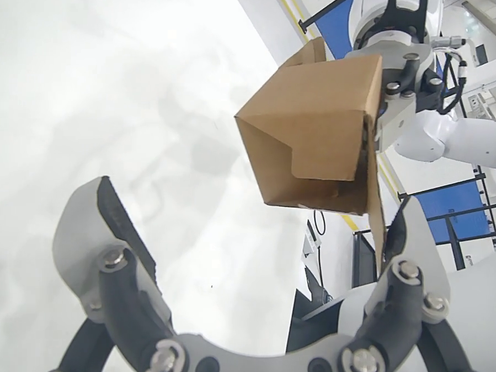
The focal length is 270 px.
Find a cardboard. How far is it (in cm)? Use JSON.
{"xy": [308, 126], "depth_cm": 15.2}
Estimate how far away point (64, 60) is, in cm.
25.9
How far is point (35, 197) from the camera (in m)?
0.212
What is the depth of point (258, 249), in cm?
43.3
